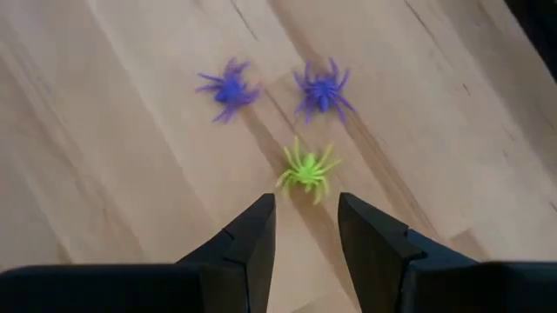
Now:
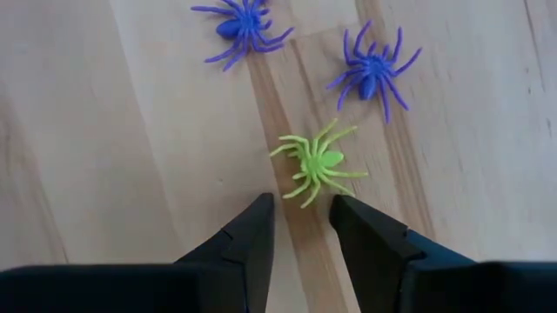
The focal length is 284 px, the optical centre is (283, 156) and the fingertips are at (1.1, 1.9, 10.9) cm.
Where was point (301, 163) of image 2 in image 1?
[297, 172]
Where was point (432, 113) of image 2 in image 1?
[375, 106]
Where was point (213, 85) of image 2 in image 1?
[221, 135]
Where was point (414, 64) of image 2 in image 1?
[350, 78]
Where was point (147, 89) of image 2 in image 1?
[183, 149]
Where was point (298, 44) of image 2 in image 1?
[268, 90]
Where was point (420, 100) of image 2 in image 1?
[363, 100]
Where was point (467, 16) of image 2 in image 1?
[376, 35]
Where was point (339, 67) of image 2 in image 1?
[300, 96]
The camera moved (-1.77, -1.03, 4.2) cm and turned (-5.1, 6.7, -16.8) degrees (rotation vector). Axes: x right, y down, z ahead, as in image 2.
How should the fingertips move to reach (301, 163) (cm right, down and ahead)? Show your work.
Match in image 1: (297, 172)
Lens distortion: small
Without the rotation = (297, 172) rotated by (5.1, -6.7, 16.8) degrees = (263, 146)
Shift in x = 263 − 301 = -38 px
Pixels from centre = 263 − 283 = -20 px
Depth = (focal length × move right − pixels from centre × move ahead) / shift = (284 × (-1.77) − (-20) × 4.2) / (-38) = (-502.68 − (-84)) / (-38) = -418.68 / (-38) = 11.0 cm
Right of the camera = (x − centre x) × depth / focal length = (301 − 283) × 11.0 / 284 = 0.7 cm
Down from the camera = (y − centre y) × depth / focal length = (163 − 156) × 11.0 / 284 = 0.3 cm
From the fingertips = (right, down, depth) − fingertips = (0.7, 0.3, 11.0) − (1.1, 1.9, 10.9) = (-0.4, -1.6, 0.1) cm
Between the fingers? maybe
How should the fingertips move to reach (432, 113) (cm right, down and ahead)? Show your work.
Match in image 1: (375, 106)
Lens distortion: small
Without the rotation = (375, 106) rotated by (5.1, -6.7, 16.8) degrees = (355, 106)
Shift in x = 355 − 432 = -77 px
Pixels from centre = 355 − 283 = 72 px
Depth = (focal length × move right − pixels from centre × move ahead) / shift = (284 × (-1.77) − 72 × 4.2) / (-77) = (-502.68 − 302.4) / (-77) = -805.08 / (-77) = 10.5 cm
Right of the camera = (x − centre x) × depth / focal length = (432 − 283) × 10.5 / 284 = 5.5 cm
Down from the camera = (y − centre y) × depth / focal length = (113 − 156) × 10.5 / 284 = -1.6 cm
From the fingertips = (right, down, depth) − fingertips = (5.5, -1.6, 10.5) − (1.1, 1.9, 10.9) = (4.4, -3.5, -0.4) cm
Between the fingers? no
